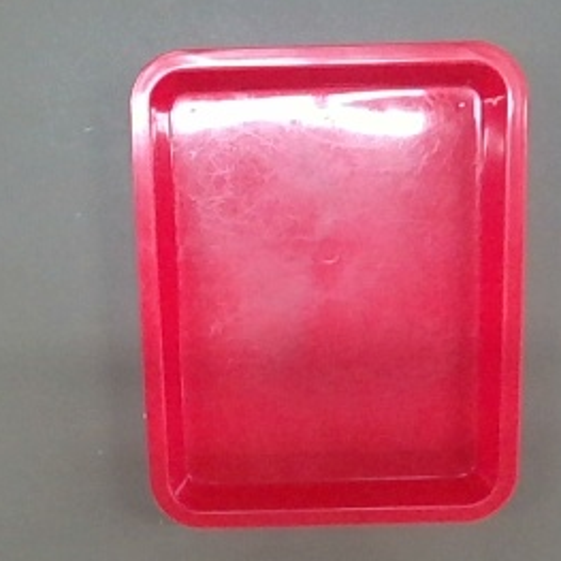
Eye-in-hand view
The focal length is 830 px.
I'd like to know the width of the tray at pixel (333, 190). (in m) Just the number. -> 0.261
